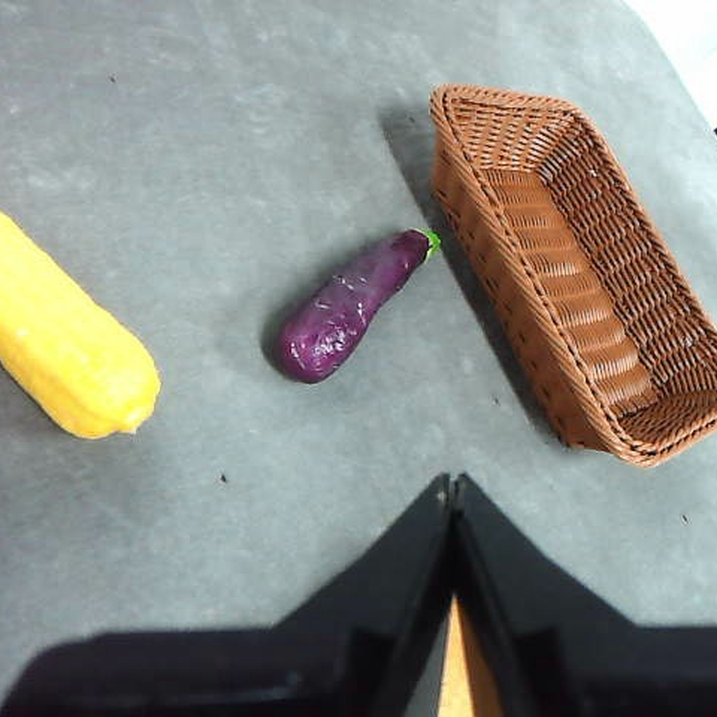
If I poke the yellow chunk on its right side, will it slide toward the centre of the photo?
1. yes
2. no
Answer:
2.
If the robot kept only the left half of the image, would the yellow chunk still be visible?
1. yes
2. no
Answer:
1.
